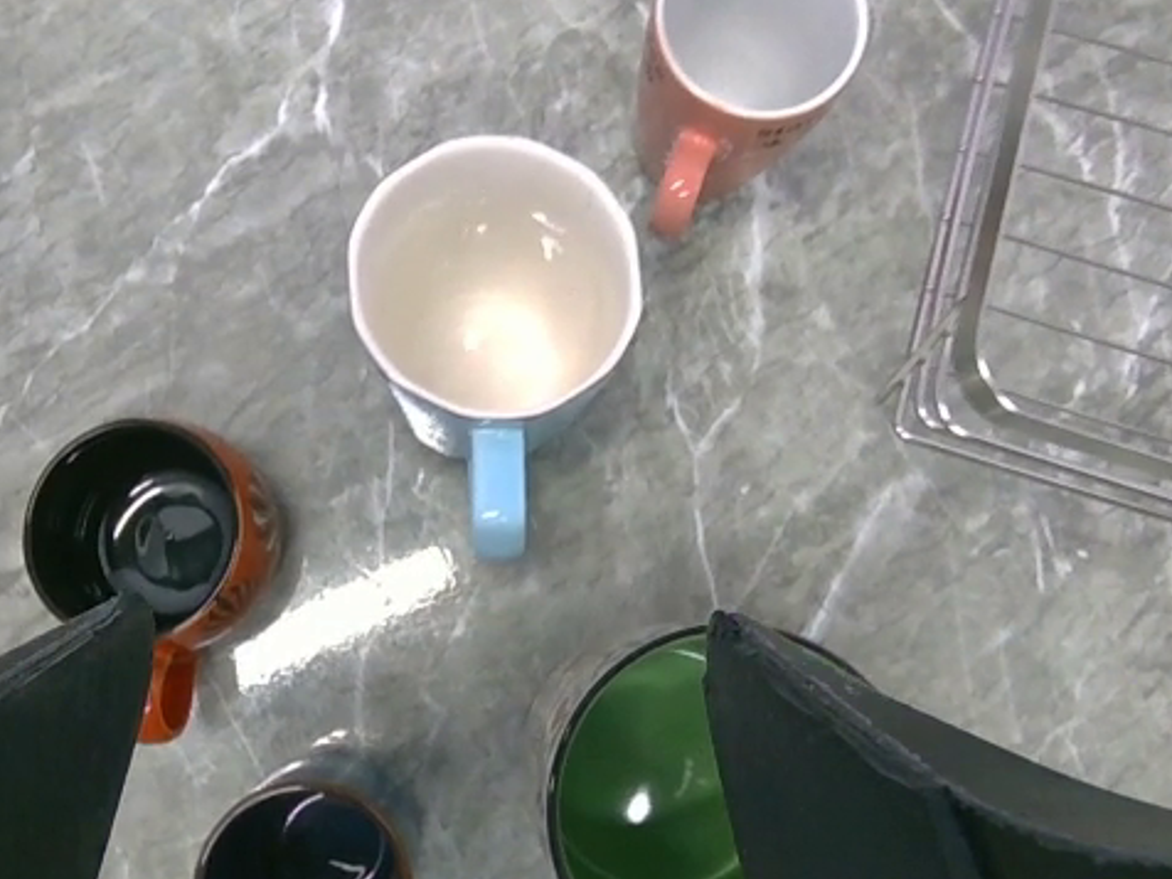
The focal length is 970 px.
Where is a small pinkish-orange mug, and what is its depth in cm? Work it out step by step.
Location: (754, 45)
Endpoints: (656, 0), (797, 141)
Size in pixels = sqrt((797 - 656)^2 + (141 - 0)^2) = 199 px
Real size: about 6.5 cm
Distance = focal length * real size / size in pixels = 970 * 6.5 / 199 = 31.7 cm
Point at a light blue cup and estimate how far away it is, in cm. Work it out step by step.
Location: (493, 249)
Endpoints: (394, 396), (639, 263)
Size in pixels = sqrt((639 - 394)^2 + (396 - 263)^2) = 279 px
Real size: about 7.8 cm
Distance = focal length * real size / size in pixels = 970 * 7.8 / 279 = 27.1 cm
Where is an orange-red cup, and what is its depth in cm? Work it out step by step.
Location: (148, 508)
Endpoints: (79, 437), (220, 636)
Size in pixels = sqrt((220 - 79)^2 + (636 - 437)^2) = 244 px
Real size: about 8.1 cm
Distance = focal length * real size / size in pixels = 970 * 8.1 / 244 = 32.2 cm
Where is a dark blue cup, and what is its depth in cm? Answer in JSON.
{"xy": [306, 870], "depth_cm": 34.3}
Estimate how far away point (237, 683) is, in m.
0.364
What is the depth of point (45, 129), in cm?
39.0
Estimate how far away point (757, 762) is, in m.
0.124
